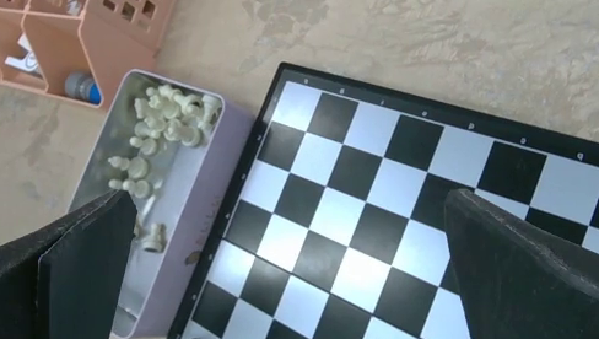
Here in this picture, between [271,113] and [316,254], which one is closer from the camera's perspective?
[316,254]

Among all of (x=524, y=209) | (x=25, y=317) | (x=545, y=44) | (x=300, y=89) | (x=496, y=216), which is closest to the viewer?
(x=25, y=317)

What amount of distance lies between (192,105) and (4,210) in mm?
272

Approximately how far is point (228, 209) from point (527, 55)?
0.234 meters

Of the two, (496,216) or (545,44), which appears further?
(545,44)

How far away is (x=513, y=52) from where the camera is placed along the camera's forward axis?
34.8 cm

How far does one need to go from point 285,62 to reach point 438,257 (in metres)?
0.200

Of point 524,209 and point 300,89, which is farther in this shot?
point 300,89

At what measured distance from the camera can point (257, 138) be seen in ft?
1.335

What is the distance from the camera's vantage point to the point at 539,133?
0.315m

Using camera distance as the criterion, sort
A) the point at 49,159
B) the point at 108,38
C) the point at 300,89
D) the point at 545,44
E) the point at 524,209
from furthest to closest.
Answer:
the point at 49,159, the point at 108,38, the point at 300,89, the point at 545,44, the point at 524,209

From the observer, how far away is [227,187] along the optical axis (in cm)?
41.1

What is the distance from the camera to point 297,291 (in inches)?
14.27

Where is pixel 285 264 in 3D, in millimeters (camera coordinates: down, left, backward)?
(65, 10, -372)

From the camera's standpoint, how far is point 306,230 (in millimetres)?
370

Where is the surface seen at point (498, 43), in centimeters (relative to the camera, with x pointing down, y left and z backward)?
(-8.4, -13.3, -35.3)

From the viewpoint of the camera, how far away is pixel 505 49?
351mm

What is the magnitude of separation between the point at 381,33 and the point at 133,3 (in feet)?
0.736

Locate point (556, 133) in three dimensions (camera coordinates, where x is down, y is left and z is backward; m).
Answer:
(-0.021, -0.150, -0.311)

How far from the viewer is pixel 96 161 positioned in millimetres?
444

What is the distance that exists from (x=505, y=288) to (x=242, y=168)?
1.013 ft

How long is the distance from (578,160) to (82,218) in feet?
0.907

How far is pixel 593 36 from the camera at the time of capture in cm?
32.7
